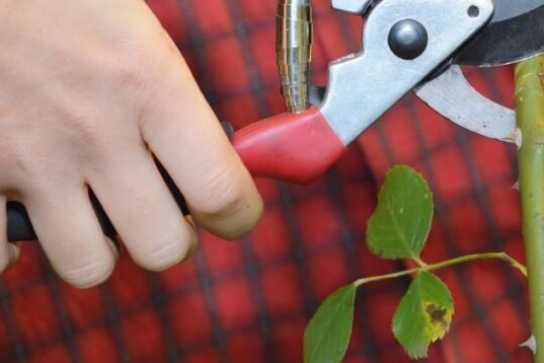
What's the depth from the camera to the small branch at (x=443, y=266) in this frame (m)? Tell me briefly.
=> About 0.487 metres from the camera.
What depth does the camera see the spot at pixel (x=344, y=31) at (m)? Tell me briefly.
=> 0.589 metres from the camera.
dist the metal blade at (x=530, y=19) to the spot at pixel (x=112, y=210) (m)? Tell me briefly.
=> I get 0.133 metres.
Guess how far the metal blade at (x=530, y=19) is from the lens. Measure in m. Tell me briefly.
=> That's 0.485 metres.
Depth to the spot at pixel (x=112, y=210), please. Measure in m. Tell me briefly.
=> Roughly 0.463 metres.
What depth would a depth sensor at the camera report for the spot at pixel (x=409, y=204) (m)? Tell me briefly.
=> Close to 0.464 metres.
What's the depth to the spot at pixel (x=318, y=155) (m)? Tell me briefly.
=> It's roughly 0.487 metres from the lens.
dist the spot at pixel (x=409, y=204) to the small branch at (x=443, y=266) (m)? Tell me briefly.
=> That's roughly 0.032 metres.
